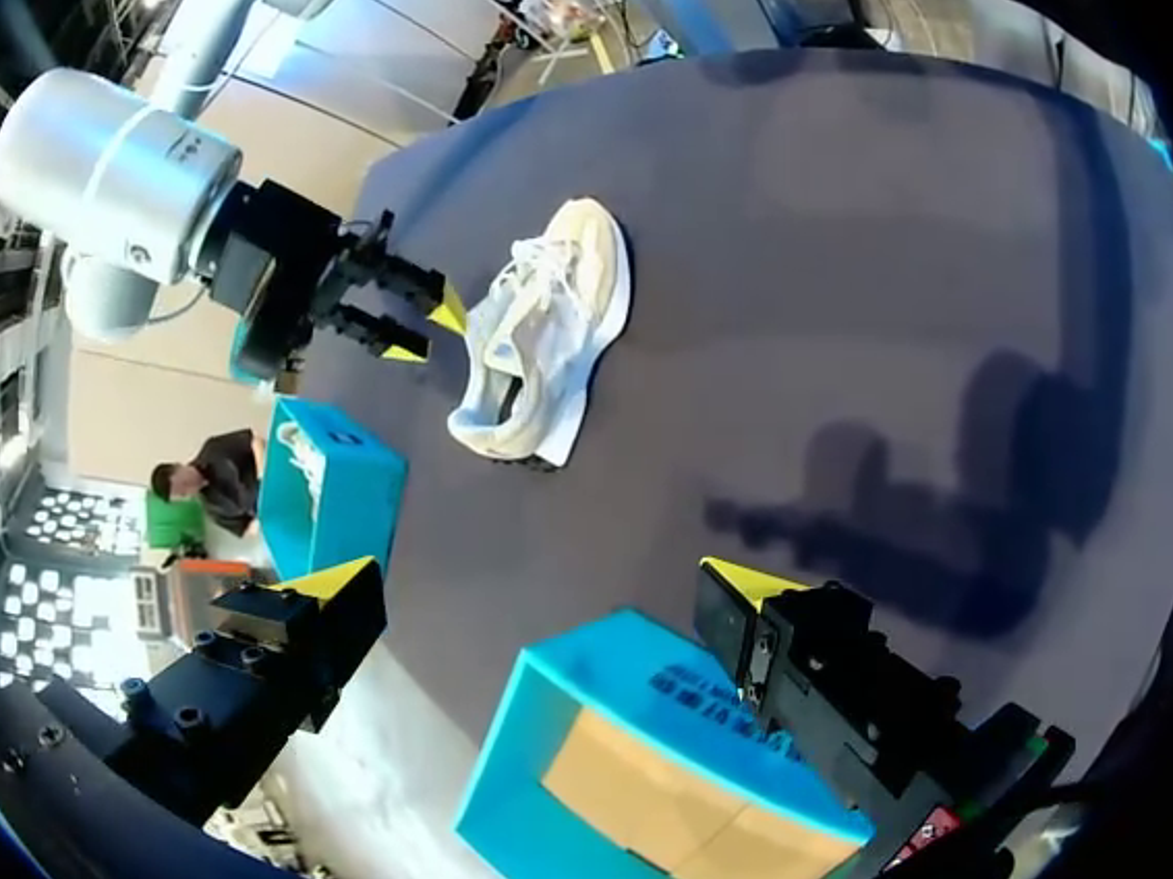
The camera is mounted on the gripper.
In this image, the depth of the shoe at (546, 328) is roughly 38 cm.
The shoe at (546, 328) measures 13 cm across.
